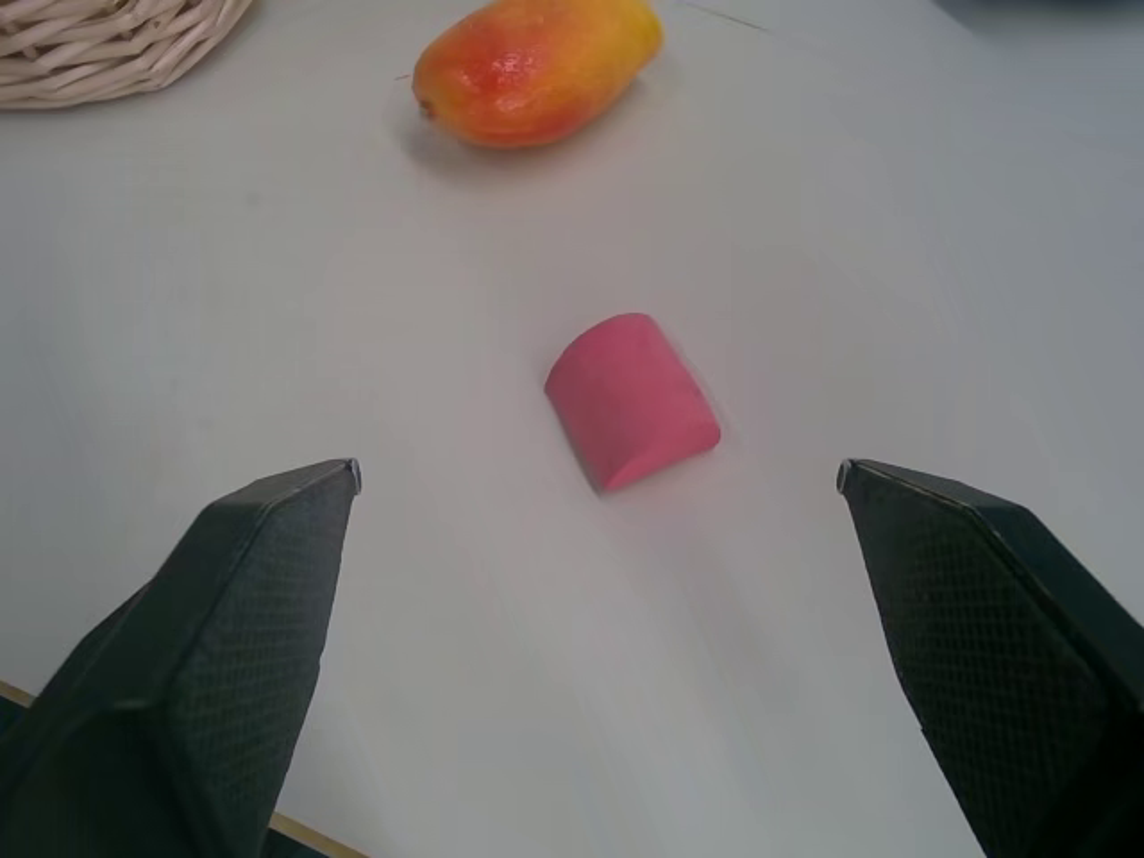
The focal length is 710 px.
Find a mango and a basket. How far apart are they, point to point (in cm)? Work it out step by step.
Mango: pixel (519, 75), depth ≈ 27.0 cm
Basket: pixel (68, 52), depth ≈ 27.7 cm
Gap across the image ≈ 17.8 cm
Depth gap = 27.7 - 27.0 = 0.7 cm
Total distance = √(gap across the image² + depth gap²) = √(17.8² + 0.7²) = 17.8 cm
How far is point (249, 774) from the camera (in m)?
0.067
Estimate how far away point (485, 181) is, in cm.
30.3
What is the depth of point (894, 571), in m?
0.088
